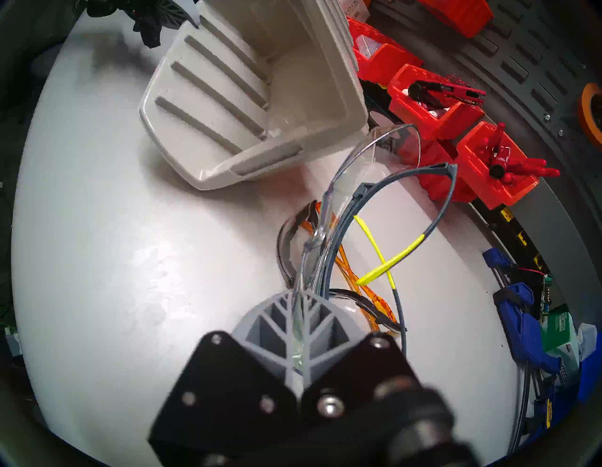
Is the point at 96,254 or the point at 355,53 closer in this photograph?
the point at 96,254

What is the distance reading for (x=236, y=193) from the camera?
0.733 feet

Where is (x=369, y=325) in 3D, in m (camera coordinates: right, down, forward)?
(0.065, 0.084, 0.198)

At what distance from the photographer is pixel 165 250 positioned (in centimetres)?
16.5

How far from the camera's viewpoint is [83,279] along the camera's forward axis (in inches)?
5.11

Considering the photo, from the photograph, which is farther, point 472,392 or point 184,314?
point 472,392

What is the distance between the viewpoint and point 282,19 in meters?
0.236

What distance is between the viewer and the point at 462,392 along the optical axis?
0.194 m

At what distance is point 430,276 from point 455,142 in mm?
284

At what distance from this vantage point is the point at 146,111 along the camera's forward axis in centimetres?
15.1

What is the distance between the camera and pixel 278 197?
244mm

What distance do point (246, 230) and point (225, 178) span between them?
0.163ft

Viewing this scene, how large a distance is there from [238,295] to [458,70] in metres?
0.550

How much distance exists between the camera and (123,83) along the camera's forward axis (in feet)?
0.817

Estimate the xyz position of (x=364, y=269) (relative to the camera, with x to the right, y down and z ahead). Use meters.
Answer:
(0.070, 0.039, 0.236)

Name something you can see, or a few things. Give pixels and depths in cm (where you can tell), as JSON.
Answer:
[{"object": "table", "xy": [130, 261], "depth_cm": 15.0}, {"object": "grey glasses", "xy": [344, 227]}]

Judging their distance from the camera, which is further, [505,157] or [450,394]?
[505,157]

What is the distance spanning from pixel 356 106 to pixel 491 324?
346 millimetres
